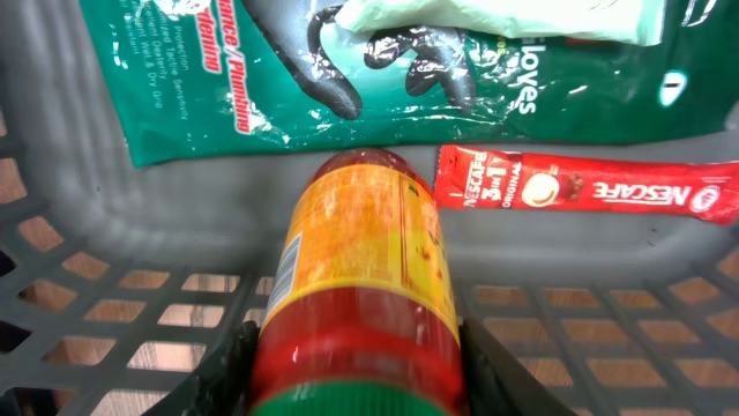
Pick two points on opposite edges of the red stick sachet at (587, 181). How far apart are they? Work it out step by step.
True span ≈ 2.5 cm
Edge pixels: (586, 210), (589, 159)
Span in the image = sqrt((589 - 586)^2 + (210 - 159)^2) = 51 px
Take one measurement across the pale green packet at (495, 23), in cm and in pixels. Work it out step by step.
True span ≈ 12.1 cm
Edge pixels: (338, 23), (662, 23)
Span in the image = 662 - 338 = 324 px
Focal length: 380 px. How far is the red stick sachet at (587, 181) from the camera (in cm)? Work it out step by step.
Depth = focal length * true span / span in the image = 380 * 2.5 / 51 = 18.6 cm
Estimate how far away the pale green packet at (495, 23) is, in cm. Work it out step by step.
Depth = focal length * true span / span in the image = 380 * 12.1 / 324 = 14.2 cm
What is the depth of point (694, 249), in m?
0.192
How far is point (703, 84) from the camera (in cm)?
16.2
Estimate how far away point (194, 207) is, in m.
0.193
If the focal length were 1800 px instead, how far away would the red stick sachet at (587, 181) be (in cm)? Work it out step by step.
Depth = focal length * true span / span in the image = 1800 * 2.5 / 51 = 88.2 cm
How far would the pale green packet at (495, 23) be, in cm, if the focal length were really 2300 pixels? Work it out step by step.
Depth = focal length * true span / span in the image = 2300 * 12.1 / 324 = 85.9 cm
